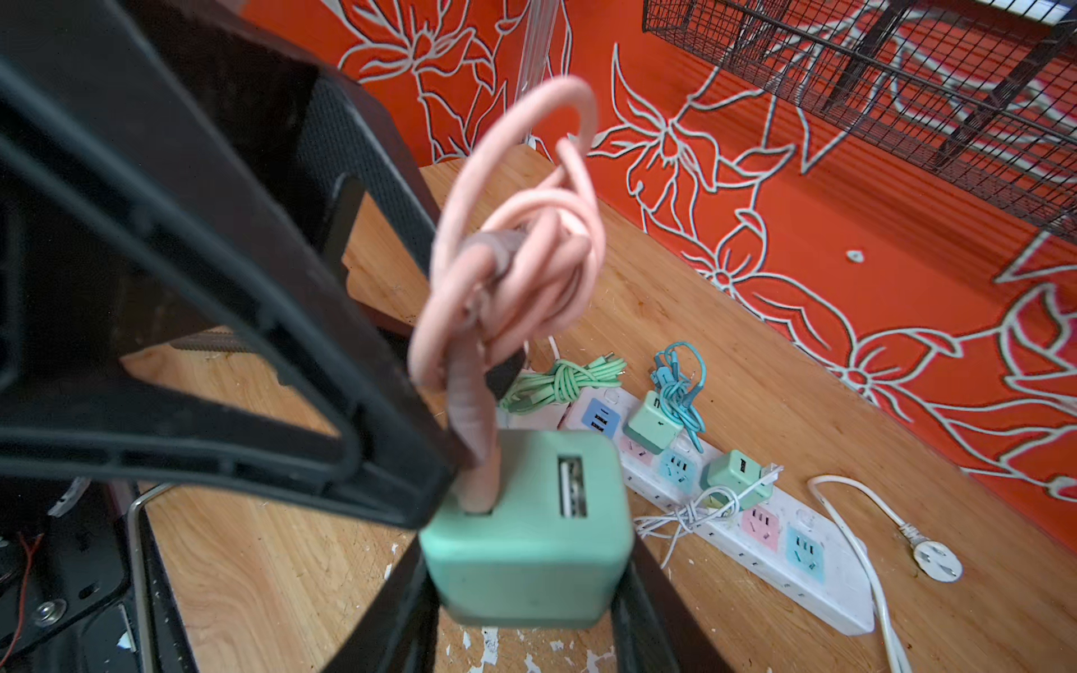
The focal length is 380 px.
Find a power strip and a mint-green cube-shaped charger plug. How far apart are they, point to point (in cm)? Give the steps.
Power strip: at (783, 540), depth ~ 34.5 cm
Mint-green cube-shaped charger plug: at (529, 564), depth ~ 6.9 cm
Gap across the image ~ 27.6 cm
Depth gap = 34.5 - 6.9 = 27.6 cm
Straight-line distance = sqrt(gap across the image**2 + depth gap**2) = sqrt(27.6**2 + 27.6**2) = 39.0 cm
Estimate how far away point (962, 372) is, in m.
0.48
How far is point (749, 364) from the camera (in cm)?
53.1
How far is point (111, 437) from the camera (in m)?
0.06
